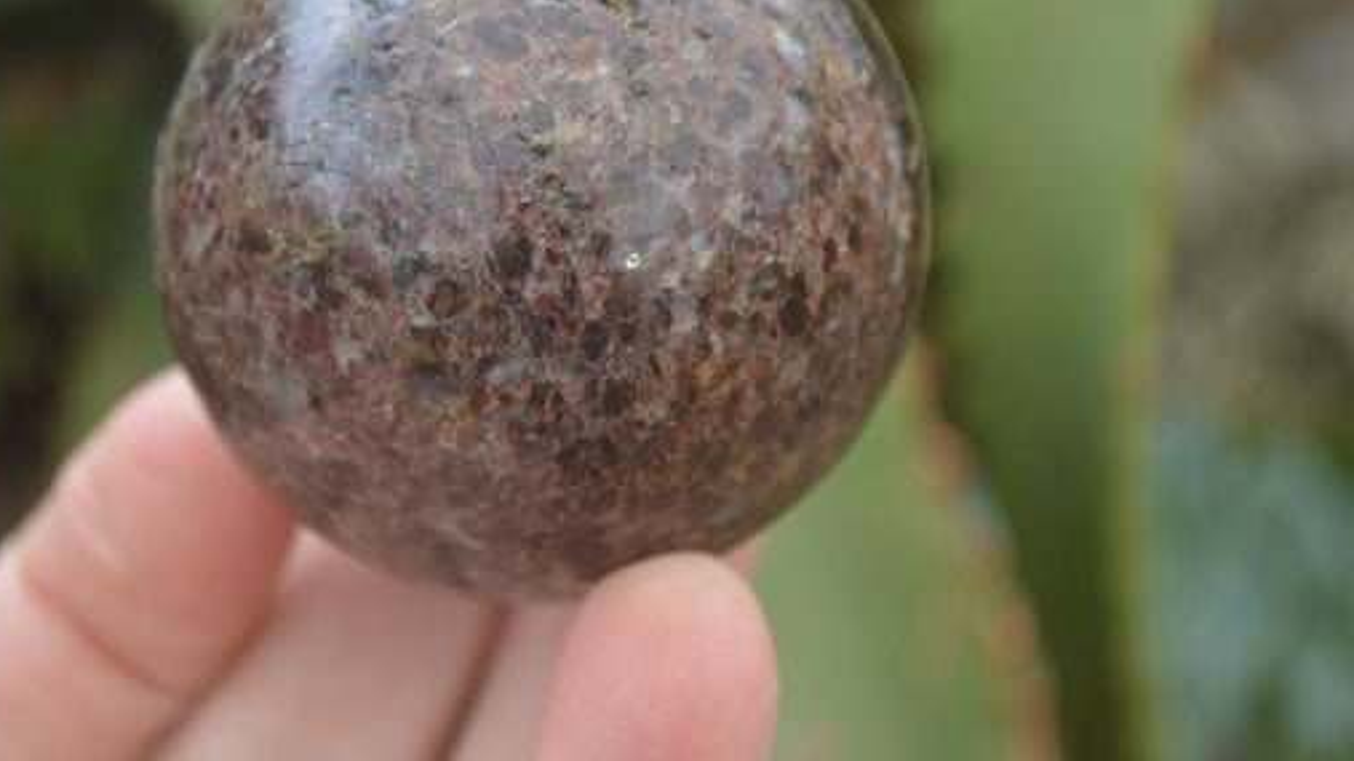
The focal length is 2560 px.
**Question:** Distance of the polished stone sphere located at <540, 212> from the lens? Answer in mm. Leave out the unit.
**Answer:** 185

